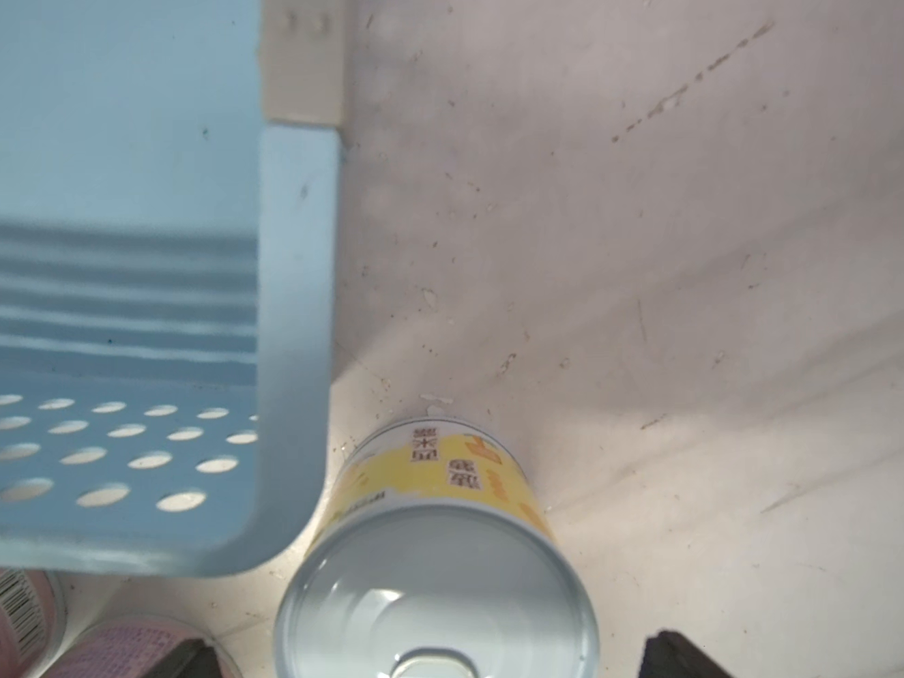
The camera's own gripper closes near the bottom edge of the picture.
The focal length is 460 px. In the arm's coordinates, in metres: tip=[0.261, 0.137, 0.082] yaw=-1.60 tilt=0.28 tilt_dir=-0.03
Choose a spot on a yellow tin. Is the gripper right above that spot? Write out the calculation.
Yellow tin: at (438, 566)
Where the gripper would land: (429, 622)
Offset right in the image ≈ 0.002 m
Offset up in the image ≈ 0.013 m
Image right, in the arm's axes = (cos(yaw), sin(yaw)) = (cos(-1.60), sin(-1.60)) = (-0.029, -1.000)
Image up, in the arm's axes = (-sin(yaw), cos(yaw)) = (1.000, -0.029)
Move = offset right × image right + offset up × image up = 0.002 × (-0.029, -1.000) + 0.013 × (1.000, -0.029) = (0.013, -0.002) m
Target = tip + move = (0.261, 0.137) + (0.013, -0.002) = (0.274, 0.135) m
Distance to move = √(0.013² + (-0.002)²) = 0.013 m
Lined up (within 0.02 m)? 0.013 < 0.02, so yes
